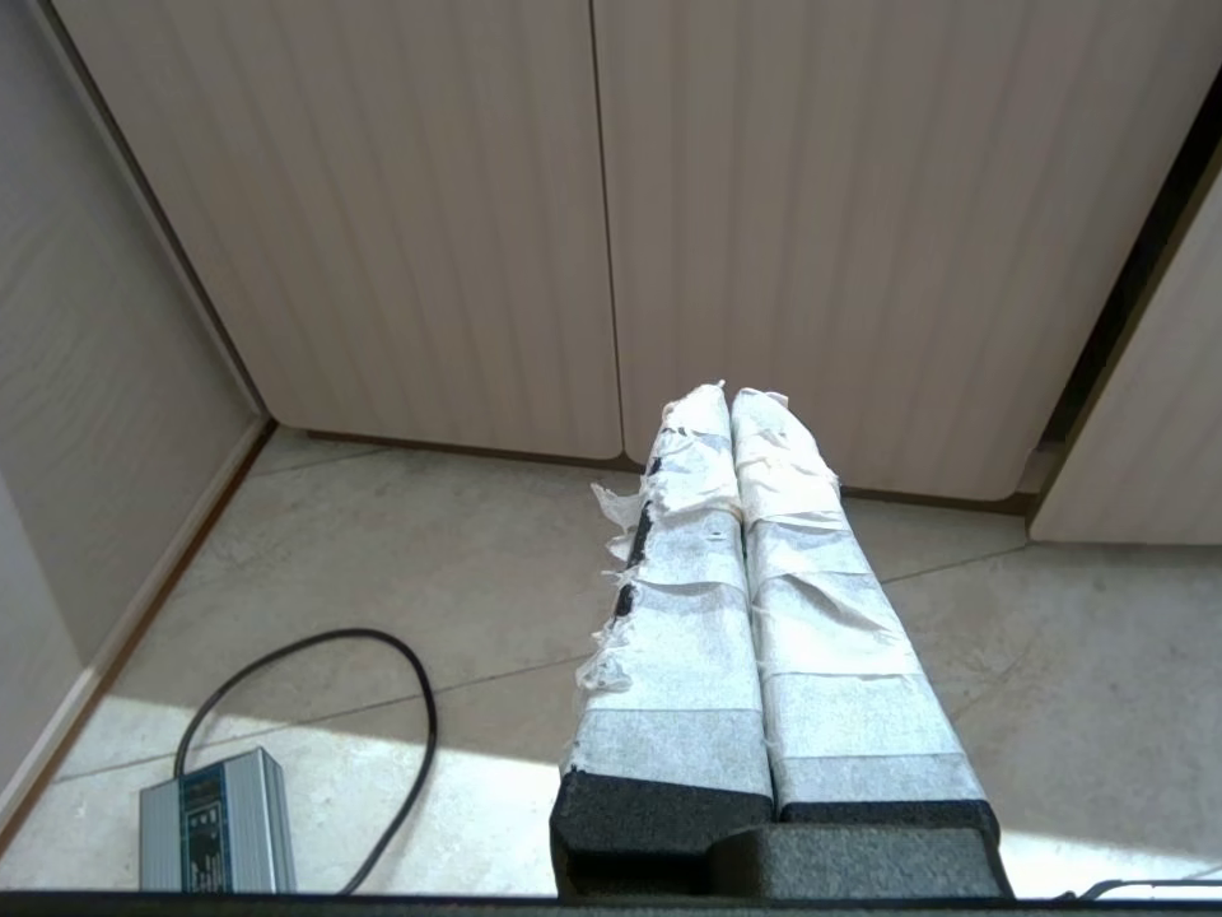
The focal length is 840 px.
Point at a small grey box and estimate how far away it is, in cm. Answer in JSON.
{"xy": [214, 819], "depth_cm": 70.4}
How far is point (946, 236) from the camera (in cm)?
67.8
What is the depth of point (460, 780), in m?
0.760
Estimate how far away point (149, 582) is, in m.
0.888
